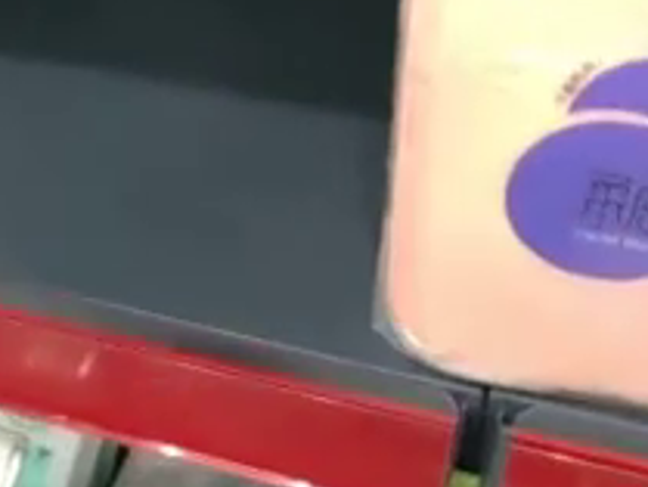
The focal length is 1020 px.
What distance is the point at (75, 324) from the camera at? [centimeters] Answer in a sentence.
The estimated depth of the point at (75, 324) from the camera is 35 centimeters.
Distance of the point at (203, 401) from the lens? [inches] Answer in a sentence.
Relative to the camera, the point at (203, 401) sits at a depth of 13 inches.
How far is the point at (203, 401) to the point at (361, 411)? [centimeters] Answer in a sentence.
Going straight from the point at (203, 401) to the point at (361, 411) covers 5 centimeters.
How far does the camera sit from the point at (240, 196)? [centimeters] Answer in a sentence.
The range from the camera to the point at (240, 196) is 39 centimeters.
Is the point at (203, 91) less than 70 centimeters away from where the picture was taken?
yes
